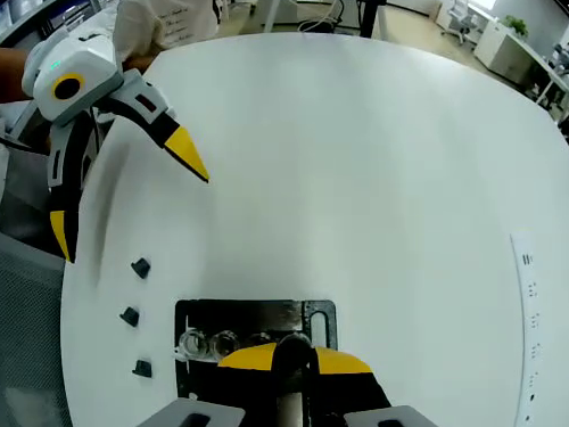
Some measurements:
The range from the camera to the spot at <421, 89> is 32.4 centimetres.
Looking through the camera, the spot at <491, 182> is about 24.5 centimetres away.
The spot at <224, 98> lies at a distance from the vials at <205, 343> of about 30.1 centimetres.
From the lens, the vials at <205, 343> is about 13.6 centimetres away.
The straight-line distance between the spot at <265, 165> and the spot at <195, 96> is 18.0 centimetres.
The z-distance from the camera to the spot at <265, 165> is 25.3 centimetres.
